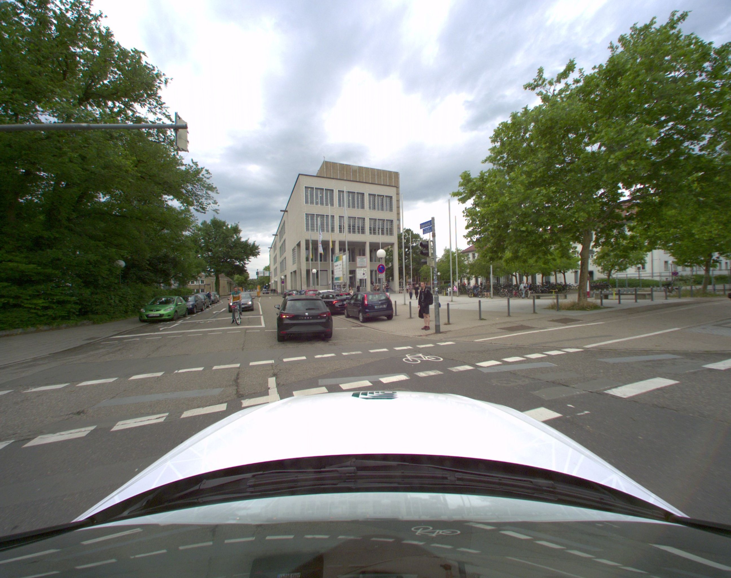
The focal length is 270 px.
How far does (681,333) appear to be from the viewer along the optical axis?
8105 millimetres

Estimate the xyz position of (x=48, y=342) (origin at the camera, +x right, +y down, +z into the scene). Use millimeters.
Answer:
(-11487, 1951, 9763)

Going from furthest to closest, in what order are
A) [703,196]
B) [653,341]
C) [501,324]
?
[703,196] > [501,324] > [653,341]

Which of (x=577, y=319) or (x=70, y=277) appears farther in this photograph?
(x=70, y=277)

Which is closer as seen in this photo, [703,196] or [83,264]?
[703,196]

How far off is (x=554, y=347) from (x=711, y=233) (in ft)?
64.0

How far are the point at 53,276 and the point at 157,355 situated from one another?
35.7 ft

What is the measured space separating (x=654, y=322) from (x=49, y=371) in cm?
1760

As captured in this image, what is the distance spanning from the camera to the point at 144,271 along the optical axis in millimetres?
24444

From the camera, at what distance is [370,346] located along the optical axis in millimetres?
7449

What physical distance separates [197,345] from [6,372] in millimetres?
3568

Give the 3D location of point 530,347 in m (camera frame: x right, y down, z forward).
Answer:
(4.02, 1.49, 6.90)

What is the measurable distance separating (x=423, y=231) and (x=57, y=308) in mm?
17411

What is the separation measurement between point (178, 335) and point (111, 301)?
9.62 meters

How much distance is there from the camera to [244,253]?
63.9 metres

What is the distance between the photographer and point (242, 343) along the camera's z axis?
27.1 feet

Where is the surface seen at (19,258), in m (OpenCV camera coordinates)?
(-15.37, -1.23, 11.98)

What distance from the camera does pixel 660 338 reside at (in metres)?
7.61

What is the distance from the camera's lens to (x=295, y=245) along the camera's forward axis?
49261 mm

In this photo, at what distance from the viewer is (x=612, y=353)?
615cm

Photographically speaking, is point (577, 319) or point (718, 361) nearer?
point (718, 361)

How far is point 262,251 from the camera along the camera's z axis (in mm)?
72536

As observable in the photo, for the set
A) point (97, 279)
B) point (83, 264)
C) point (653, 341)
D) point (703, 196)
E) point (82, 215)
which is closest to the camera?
point (653, 341)
